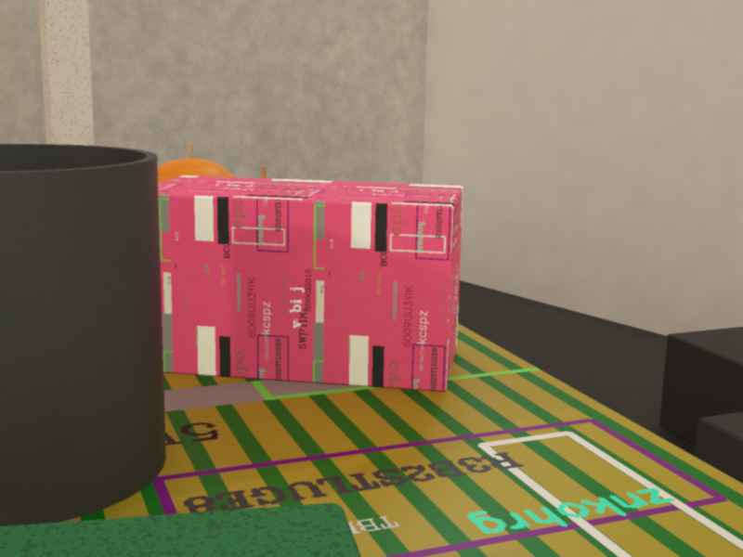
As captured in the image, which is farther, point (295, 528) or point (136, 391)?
point (136, 391)

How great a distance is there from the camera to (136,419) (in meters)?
0.279

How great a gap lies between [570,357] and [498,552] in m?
3.020

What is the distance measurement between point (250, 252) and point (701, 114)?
3171mm

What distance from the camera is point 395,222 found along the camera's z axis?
1.195ft

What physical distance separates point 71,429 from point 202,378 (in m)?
0.127

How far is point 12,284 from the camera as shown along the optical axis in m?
0.246

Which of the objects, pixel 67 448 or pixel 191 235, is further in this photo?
pixel 191 235

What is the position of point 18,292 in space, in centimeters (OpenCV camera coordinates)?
(-9.1, 0.4, 24.7)

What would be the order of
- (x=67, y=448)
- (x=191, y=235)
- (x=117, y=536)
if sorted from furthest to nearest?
(x=191, y=235)
(x=67, y=448)
(x=117, y=536)

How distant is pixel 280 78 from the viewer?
3872mm

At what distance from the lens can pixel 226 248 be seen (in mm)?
377

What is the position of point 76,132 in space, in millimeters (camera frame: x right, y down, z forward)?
(-698, -346, 2267)

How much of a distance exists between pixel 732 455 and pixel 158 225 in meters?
1.657

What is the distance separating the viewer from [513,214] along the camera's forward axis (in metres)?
4.019

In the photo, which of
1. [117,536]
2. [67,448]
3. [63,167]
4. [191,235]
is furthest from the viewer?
[191,235]

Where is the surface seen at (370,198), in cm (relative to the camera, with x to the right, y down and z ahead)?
(-0.1, -3.2, 37.7)

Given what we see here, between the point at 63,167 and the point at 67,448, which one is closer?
the point at 67,448

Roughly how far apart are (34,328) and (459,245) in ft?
0.688

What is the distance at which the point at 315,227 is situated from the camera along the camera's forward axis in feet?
1.212

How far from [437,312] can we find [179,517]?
17.5cm

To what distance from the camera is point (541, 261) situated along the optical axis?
3.924 m

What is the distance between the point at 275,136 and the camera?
390.8cm
